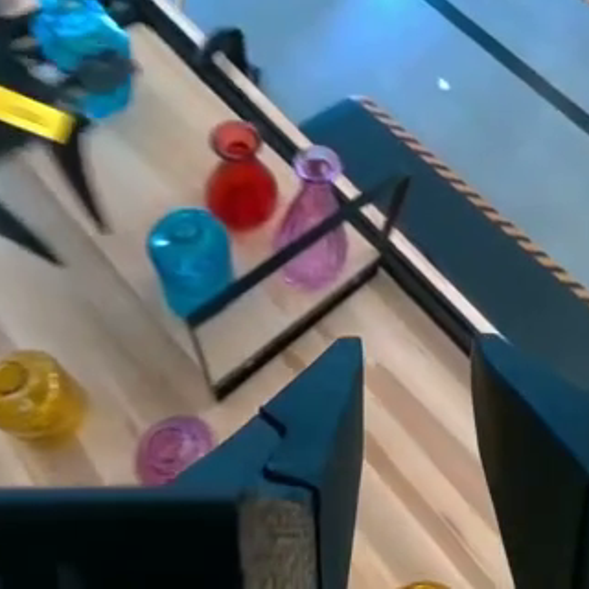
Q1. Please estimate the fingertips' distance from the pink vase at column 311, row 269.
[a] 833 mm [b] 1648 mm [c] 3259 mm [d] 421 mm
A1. d

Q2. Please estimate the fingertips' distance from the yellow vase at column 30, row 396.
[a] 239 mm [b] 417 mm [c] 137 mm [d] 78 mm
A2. b

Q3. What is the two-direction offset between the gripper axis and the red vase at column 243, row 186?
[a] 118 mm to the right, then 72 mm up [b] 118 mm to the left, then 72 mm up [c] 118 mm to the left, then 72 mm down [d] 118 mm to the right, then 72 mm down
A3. c

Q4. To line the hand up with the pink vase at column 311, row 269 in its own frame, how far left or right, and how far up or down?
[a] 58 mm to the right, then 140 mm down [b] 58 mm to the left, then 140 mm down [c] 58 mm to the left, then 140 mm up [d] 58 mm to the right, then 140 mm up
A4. b

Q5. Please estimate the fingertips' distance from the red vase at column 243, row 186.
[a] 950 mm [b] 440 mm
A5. b

